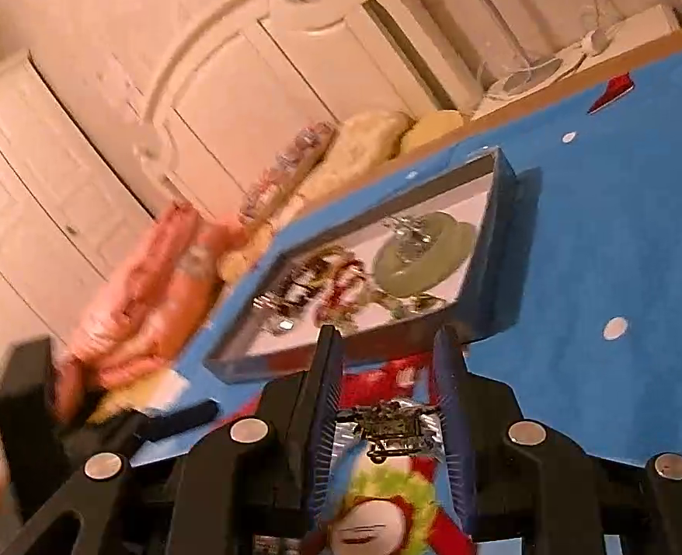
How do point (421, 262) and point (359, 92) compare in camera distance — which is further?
point (359, 92)

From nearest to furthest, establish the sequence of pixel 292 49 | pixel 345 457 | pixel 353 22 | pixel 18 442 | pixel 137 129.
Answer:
pixel 18 442
pixel 345 457
pixel 353 22
pixel 292 49
pixel 137 129

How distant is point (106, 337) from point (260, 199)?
24.54 inches

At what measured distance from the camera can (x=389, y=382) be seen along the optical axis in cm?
29.5

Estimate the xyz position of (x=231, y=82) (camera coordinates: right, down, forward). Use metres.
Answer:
(-0.381, -0.648, 1.496)

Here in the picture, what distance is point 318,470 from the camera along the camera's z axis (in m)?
0.08

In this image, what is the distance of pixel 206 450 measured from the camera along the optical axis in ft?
0.24

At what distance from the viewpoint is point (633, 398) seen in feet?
0.55

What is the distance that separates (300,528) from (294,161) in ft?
3.97

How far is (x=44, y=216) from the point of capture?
6.997ft

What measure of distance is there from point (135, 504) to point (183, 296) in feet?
4.37

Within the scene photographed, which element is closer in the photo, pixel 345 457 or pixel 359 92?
pixel 345 457

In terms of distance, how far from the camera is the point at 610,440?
0.531 ft

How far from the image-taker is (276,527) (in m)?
0.07

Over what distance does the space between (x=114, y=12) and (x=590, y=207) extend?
1.98 metres

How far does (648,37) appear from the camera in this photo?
692 millimetres

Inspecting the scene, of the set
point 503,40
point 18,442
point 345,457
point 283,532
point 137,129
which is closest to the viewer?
point 283,532

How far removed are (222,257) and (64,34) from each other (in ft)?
4.88

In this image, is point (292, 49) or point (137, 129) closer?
point (292, 49)

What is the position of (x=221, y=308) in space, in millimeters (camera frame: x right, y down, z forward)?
(-164, 44, 647)

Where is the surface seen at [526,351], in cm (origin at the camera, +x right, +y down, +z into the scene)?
(9.4, 4.0, 23.2)

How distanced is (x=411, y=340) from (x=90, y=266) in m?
2.42

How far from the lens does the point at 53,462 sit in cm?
18.1
